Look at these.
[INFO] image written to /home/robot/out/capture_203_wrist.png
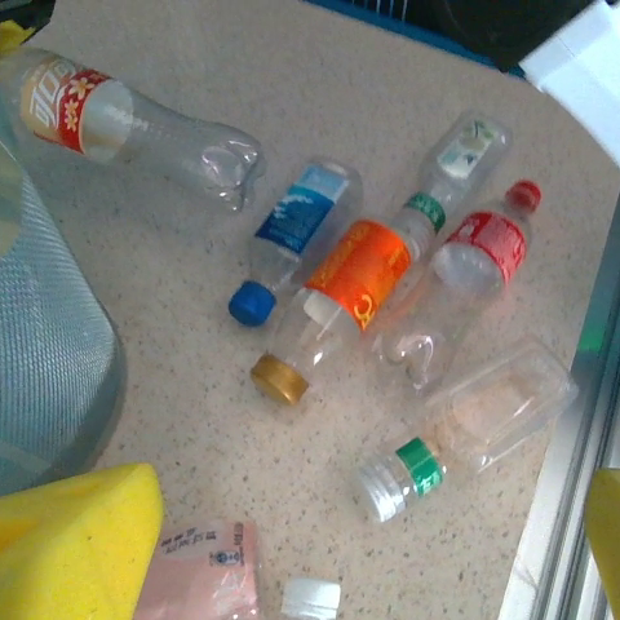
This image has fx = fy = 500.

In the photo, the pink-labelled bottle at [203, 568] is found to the left of the gripper.
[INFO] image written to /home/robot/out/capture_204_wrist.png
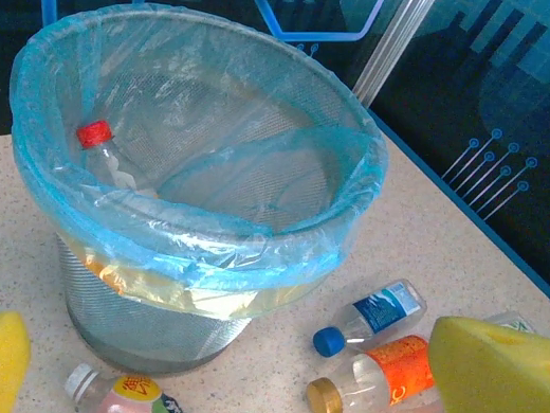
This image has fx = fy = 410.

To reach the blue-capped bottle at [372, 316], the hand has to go right.
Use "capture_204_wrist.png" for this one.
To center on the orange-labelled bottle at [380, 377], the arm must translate right.
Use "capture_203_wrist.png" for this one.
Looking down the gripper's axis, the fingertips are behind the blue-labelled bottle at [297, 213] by 31.8 cm.
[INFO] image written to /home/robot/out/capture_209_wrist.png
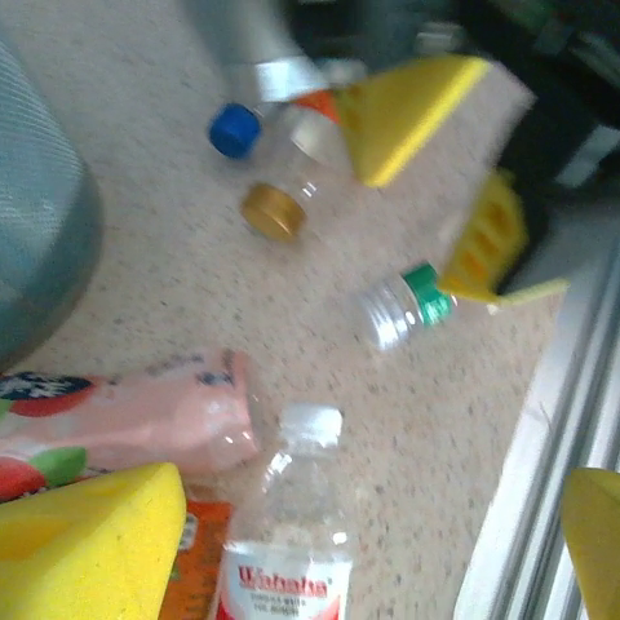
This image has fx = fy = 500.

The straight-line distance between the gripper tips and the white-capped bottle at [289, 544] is 15.5 cm.
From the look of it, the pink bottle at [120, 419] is 23.8 cm from the camera.
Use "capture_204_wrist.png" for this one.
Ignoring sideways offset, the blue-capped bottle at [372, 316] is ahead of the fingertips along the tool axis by 29.5 cm.
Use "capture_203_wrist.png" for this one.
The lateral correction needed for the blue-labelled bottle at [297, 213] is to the left.
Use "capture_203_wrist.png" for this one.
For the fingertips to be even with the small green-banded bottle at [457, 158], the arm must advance 38.5 cm.
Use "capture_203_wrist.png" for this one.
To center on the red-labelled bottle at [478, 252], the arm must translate right.
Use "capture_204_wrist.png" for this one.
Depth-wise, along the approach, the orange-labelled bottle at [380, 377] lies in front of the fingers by 23.0 cm.
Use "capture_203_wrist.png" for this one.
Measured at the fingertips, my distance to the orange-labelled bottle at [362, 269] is 28.6 cm.
